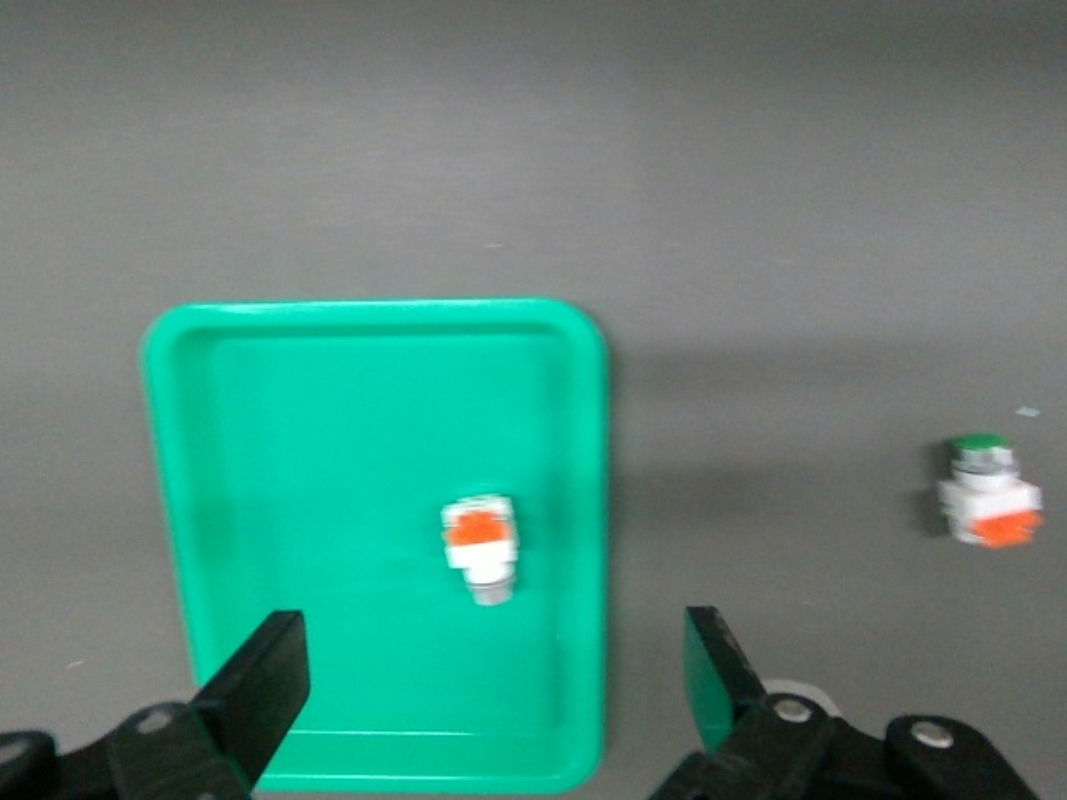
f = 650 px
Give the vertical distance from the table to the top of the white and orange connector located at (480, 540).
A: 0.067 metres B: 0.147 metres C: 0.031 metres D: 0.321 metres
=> C
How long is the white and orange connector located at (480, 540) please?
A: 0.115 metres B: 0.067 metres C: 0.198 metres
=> B
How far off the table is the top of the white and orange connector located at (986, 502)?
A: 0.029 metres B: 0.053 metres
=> A
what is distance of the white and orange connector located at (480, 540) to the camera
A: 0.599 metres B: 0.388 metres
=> B
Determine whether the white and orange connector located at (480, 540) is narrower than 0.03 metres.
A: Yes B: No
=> B
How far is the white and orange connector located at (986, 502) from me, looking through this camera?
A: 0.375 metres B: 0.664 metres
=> A
